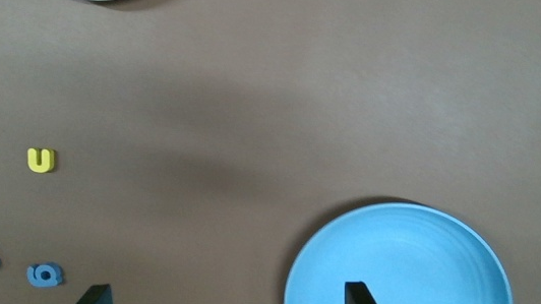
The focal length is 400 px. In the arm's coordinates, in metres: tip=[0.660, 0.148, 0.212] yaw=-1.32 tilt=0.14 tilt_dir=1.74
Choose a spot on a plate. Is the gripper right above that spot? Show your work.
Plate: at (437, 281)
Spot straight below the gripper: (272, 184)
Error right in the picture ≈ 0.153 m
Error up in the picture ≈ -0.090 m
Picture right, in the arm's axes = (cos(yaw), sin(yaw)) = (cos(-1.32), sin(-1.32)) = (0.248, -0.969)
Picture up, in the arm's axes = (-sin(yaw), cos(yaw)) = (0.969, 0.248)
Move = error right × picture right + error up × picture up = 0.153 × (0.248, -0.969) + (-0.090) × (0.969, 0.248) = (-0.049, -0.171) m
New position = tip + move = (0.660, 0.148) + (-0.049, -0.171) = (0.611, -0.023) m
Length of the move = √((-0.049)² + (-0.171)²) = 0.178 m
Lined up (within 0.02 m)? 0.178 ≥ 0.02, so no
